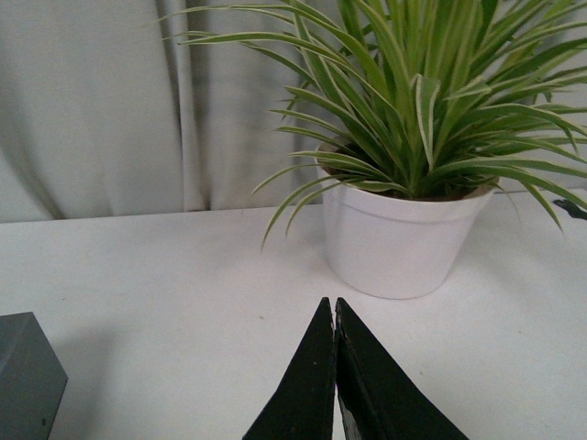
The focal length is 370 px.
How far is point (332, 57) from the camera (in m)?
0.262
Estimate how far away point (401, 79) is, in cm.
26.6
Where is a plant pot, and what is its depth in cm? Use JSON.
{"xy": [400, 244], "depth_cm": 33.7}
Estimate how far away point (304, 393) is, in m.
0.065
